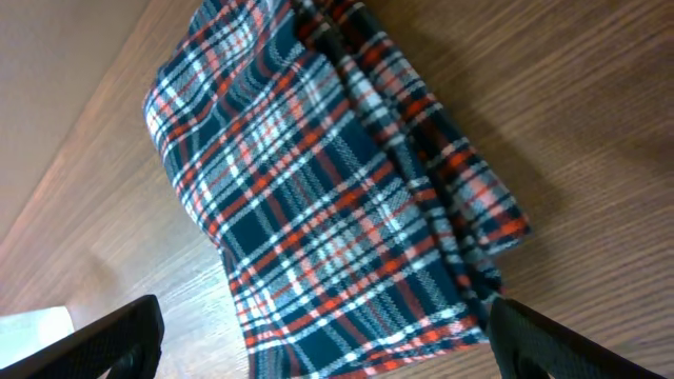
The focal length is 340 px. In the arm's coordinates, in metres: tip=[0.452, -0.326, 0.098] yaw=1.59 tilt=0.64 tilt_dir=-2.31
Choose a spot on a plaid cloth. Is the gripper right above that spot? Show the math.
Plaid cloth: at (326, 190)
Where the gripper would land: (407, 264)
Gap right in the picture ≈ -0.038 m
Gap up in the picture ≈ 0.034 m
Picture right, in the arm's axes = (cos(yaw), sin(yaw)) = (cos(1.59), sin(1.59)) = (-0.019, 1.000)
Picture up, in the arm's axes = (-sin(yaw), cos(yaw)) = (-1.000, -0.019)
Move = gap right × picture right + gap up × picture up = -0.038 × (-0.019, 1.000) + 0.034 × (-1.000, -0.019) = (-0.033, -0.039) m
Target = tip + move = (0.452, -0.326) + (-0.033, -0.039) = (0.419, -0.365) m
Distance to move = √((-0.033)² + (-0.039)²) = 0.051 m
Lined up (within 0.02 m)? 0.051 ≥ 0.02, so no
